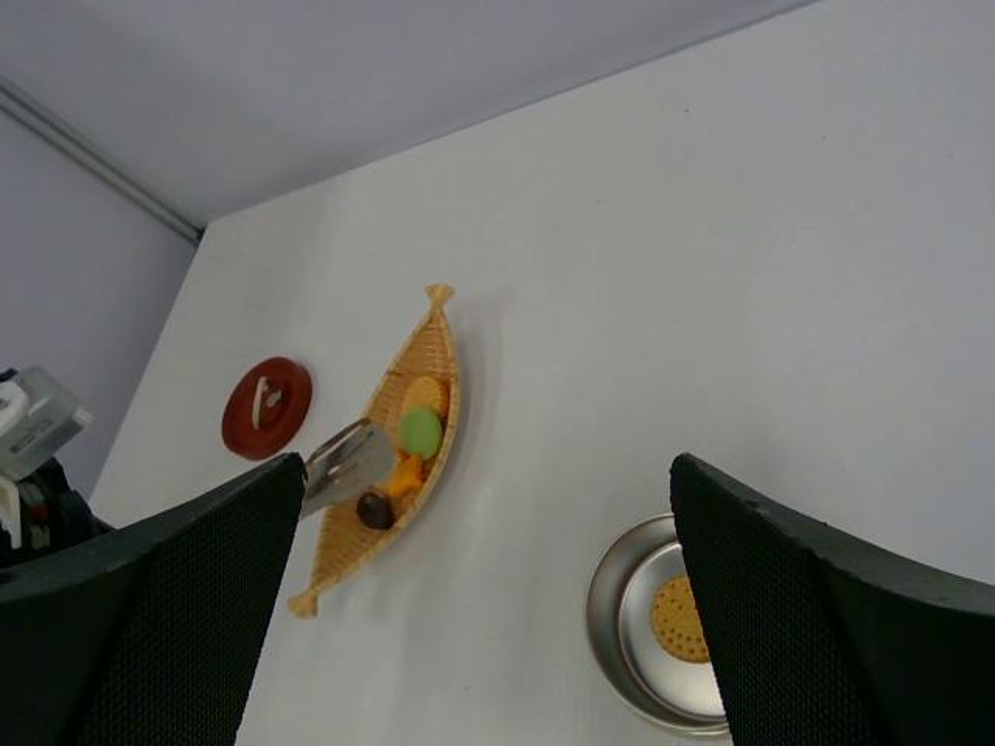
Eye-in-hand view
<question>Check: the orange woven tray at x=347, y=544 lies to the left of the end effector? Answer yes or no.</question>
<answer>yes</answer>
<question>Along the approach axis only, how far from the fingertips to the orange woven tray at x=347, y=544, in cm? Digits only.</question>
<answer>13.4</answer>
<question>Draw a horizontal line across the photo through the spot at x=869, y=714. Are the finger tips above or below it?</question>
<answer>above</answer>
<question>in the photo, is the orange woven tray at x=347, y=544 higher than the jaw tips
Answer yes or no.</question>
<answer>no</answer>
